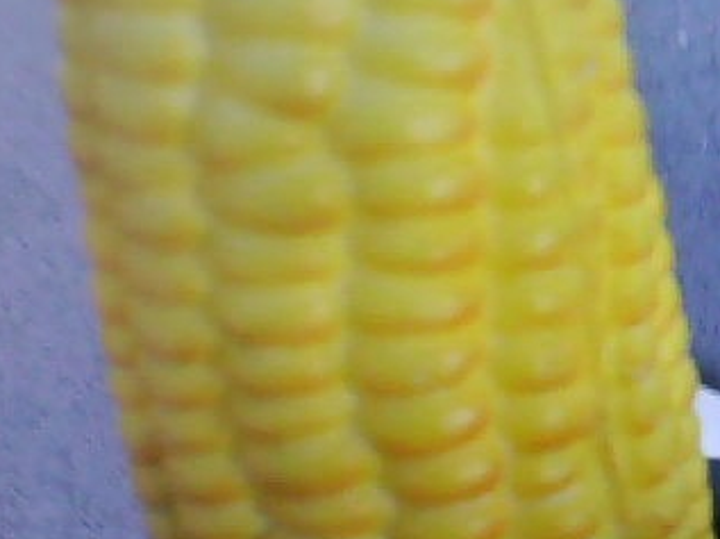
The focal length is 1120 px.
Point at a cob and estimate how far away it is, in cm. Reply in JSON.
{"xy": [391, 312], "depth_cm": 7.7}
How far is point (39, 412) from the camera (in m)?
0.402
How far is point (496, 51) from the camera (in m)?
0.076
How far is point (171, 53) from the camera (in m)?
0.074
